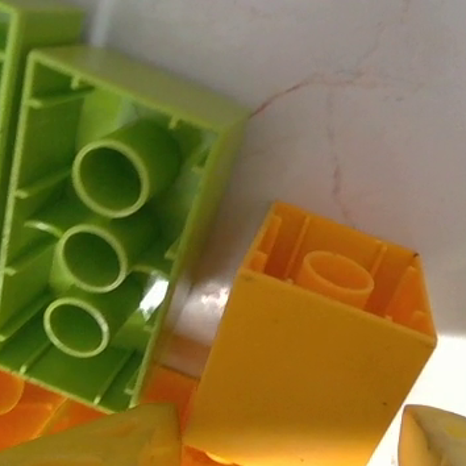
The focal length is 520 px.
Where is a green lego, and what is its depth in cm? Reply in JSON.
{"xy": [125, 146], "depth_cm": 8.1}
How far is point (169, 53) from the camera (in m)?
0.096
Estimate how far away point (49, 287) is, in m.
0.109
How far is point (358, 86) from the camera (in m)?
0.093
